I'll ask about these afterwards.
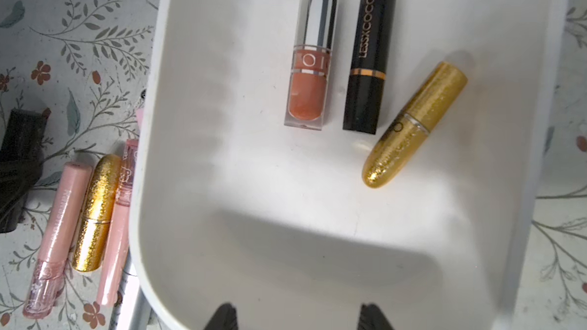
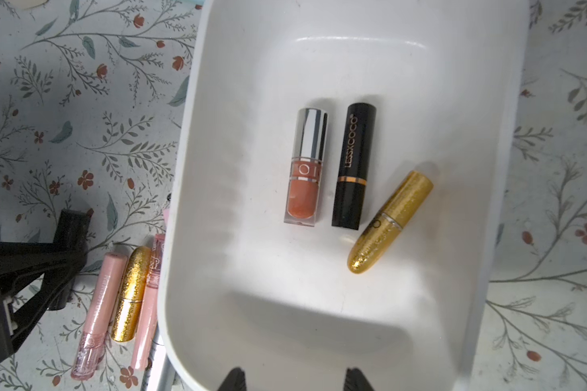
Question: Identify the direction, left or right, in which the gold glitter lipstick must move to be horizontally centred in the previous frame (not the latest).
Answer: left

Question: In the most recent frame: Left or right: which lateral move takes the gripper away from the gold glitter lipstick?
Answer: left

